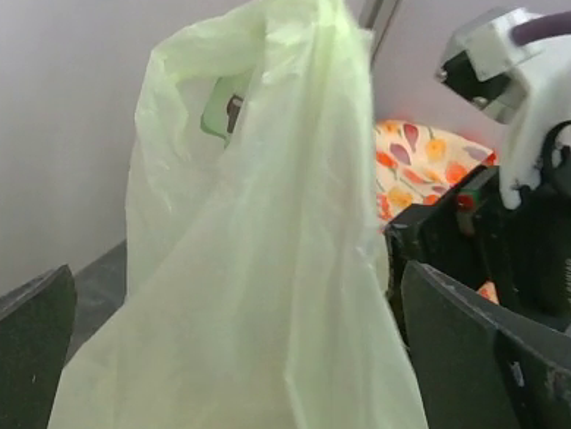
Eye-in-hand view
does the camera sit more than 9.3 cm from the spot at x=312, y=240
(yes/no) yes
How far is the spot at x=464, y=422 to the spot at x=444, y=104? About 60.2 cm apart.
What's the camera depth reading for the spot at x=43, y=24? About 30.3 cm.
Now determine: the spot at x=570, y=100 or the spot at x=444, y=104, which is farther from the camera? I'd go with the spot at x=444, y=104.
